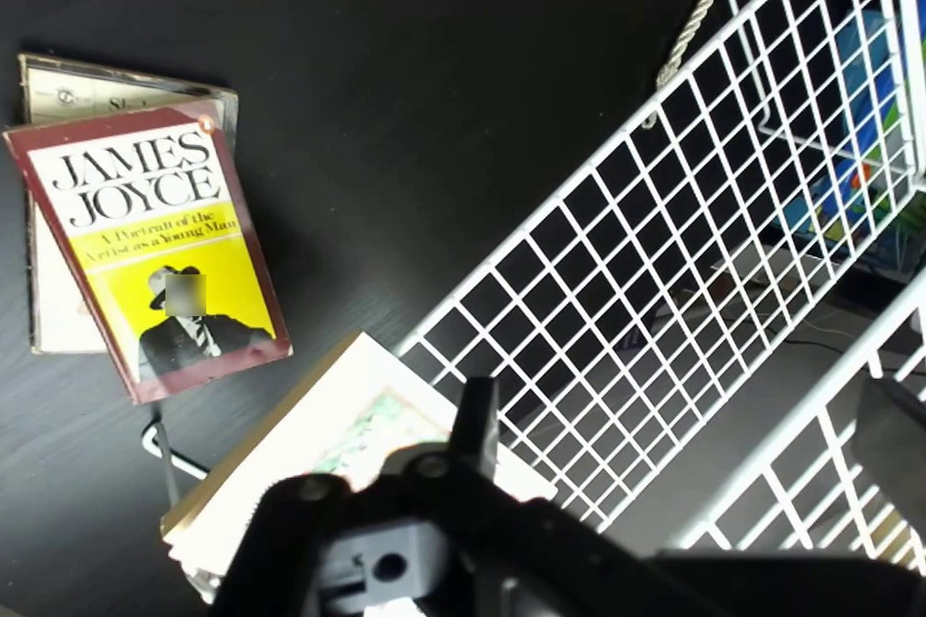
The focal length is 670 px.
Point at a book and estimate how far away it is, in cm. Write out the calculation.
Position in the image: (132, 183)
Endpoints: (111, 114), (189, 387)
Span in the image = √((189 - 111)² + (387 - 114)²) = 284 px
Real span ≈ 18.0 cm
Distance = focal length × real span / span in the image = 670 × 18.0 / 284 = 42.5 cm
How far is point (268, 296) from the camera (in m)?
0.464
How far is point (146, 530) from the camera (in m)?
0.519
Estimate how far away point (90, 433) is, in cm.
46.7
